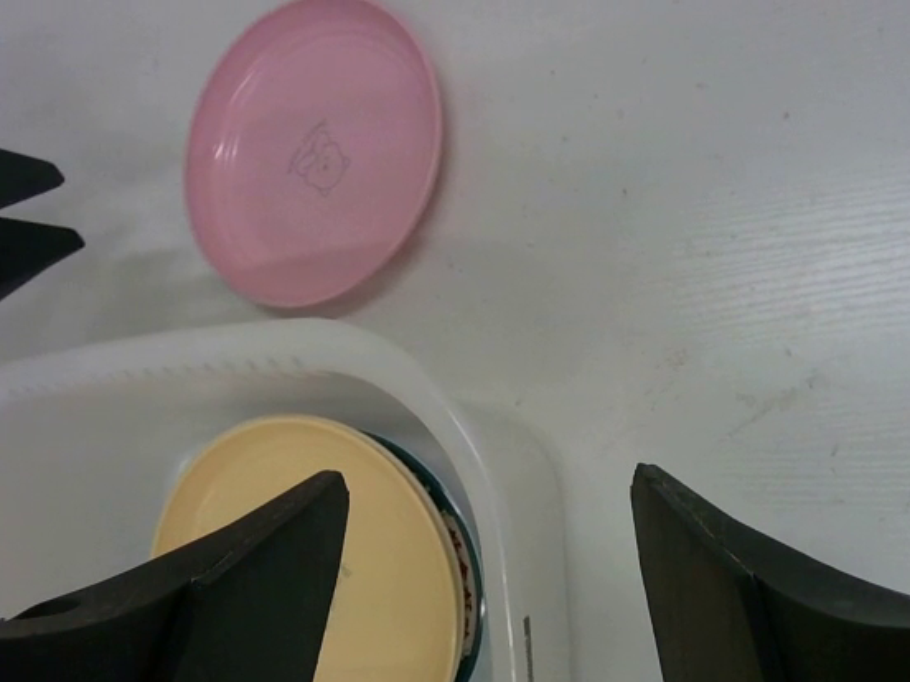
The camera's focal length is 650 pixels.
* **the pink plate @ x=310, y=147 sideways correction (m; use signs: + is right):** -0.126
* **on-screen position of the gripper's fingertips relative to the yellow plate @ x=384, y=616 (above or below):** above
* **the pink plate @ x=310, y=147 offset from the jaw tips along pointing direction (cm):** 32.3
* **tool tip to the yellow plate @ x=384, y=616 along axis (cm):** 5.3
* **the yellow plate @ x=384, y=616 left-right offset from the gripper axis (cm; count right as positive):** -6.2
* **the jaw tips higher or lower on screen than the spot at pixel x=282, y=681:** higher
